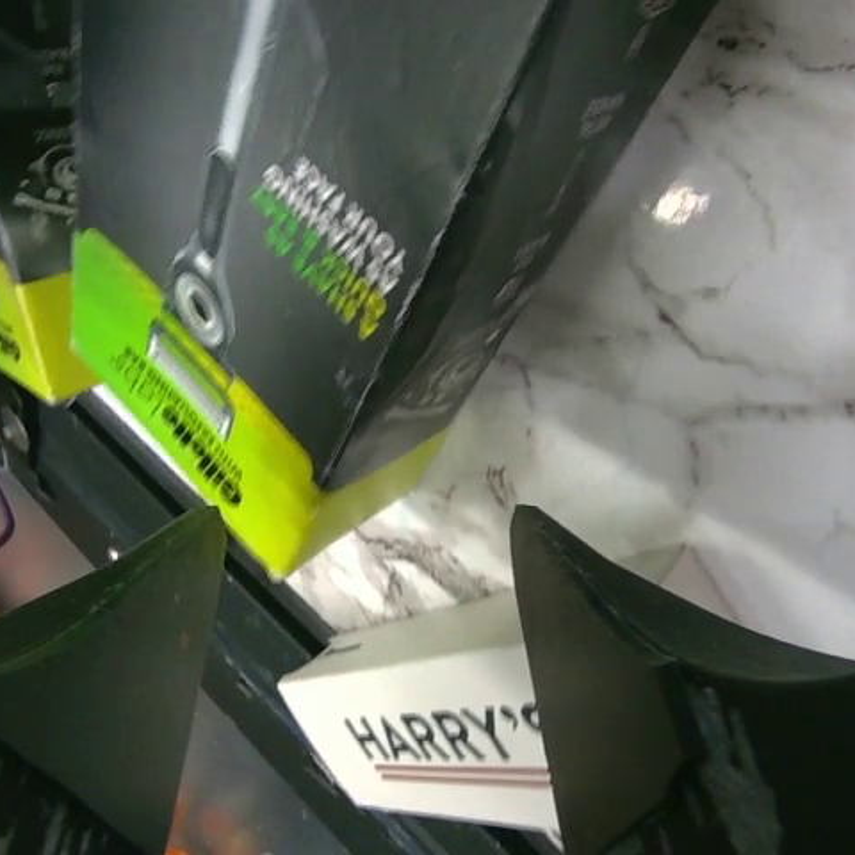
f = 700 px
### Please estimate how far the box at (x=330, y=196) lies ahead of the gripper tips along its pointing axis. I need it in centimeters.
2.2 centimeters

